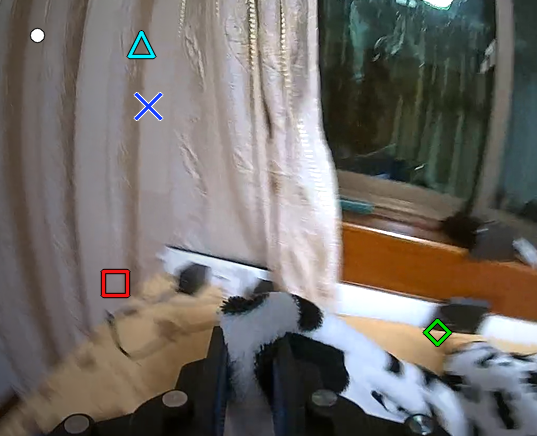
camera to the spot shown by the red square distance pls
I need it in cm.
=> about 57.5 centimeters
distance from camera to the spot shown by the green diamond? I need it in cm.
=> about 50.6 centimeters
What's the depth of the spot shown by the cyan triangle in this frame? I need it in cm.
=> about 45.7 centimeters
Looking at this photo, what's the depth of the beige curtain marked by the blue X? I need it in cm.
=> about 51.0 centimeters
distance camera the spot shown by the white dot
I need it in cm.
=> about 43.9 centimeters
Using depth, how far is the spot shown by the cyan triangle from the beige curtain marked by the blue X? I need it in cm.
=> about 11.3 centimeters
